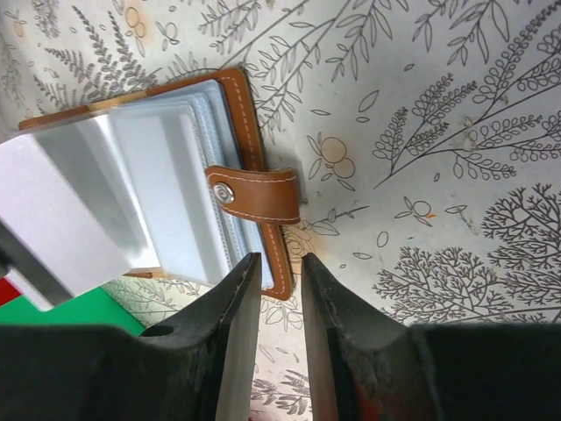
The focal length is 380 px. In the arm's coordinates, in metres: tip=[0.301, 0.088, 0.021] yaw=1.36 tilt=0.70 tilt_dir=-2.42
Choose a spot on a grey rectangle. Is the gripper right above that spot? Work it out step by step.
Grey rectangle: pixel (57, 202)
Spot straight below the gripper: (305, 240)
Error right in the image ≈ -0.113 m
Error up in the image ≈ 0.007 m
Image right, in the arm's axes = (cos(yaw), sin(yaw)) = (cos(1.36), sin(1.36)) = (0.209, 0.978)
Image up, in the arm's axes = (-sin(yaw), cos(yaw)) = (-0.978, 0.209)
Move = error right × image right + error up × image up = -0.113 × (0.209, 0.978) + 0.007 × (-0.978, 0.209) = (-0.030, -0.109) m
Target = tip + move = (0.301, 0.088) + (-0.030, -0.109) = (0.271, -0.021) m
Length of the move = √((-0.030)² + (-0.109)²) = 0.113 m
Lined up (within 0.02 m)? 0.113 ≥ 0.02, so no
